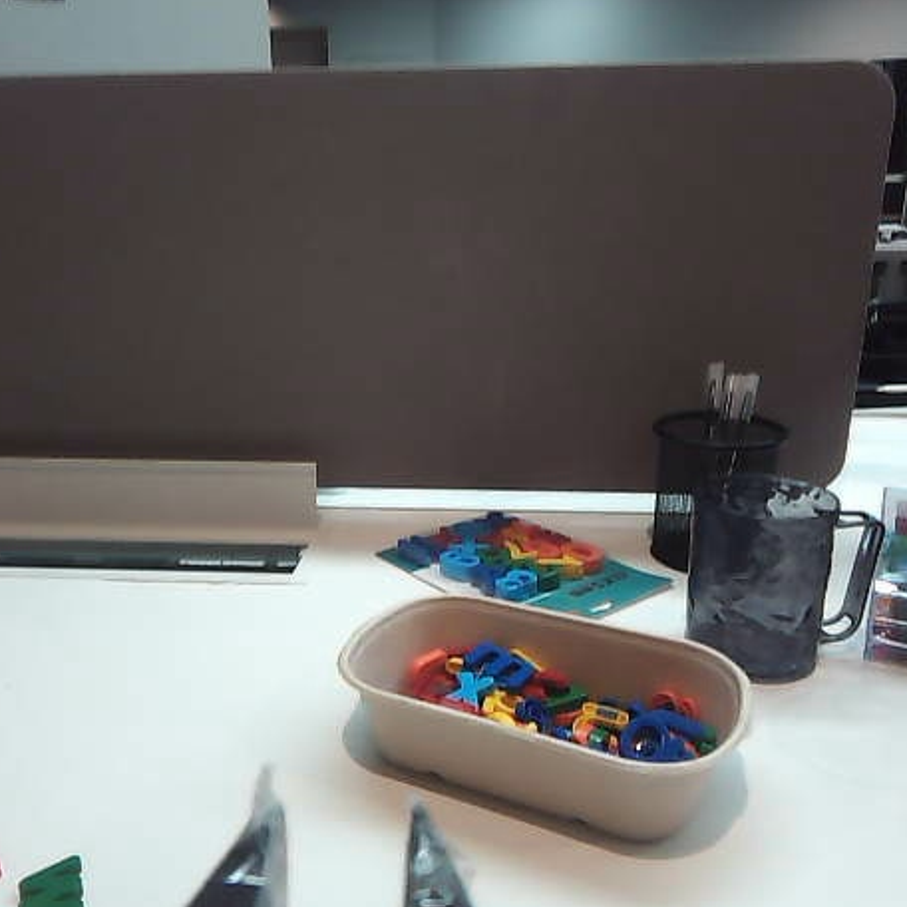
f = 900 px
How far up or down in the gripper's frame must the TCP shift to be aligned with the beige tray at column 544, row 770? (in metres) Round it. 0.22 down
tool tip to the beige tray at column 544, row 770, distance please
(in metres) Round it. 0.30
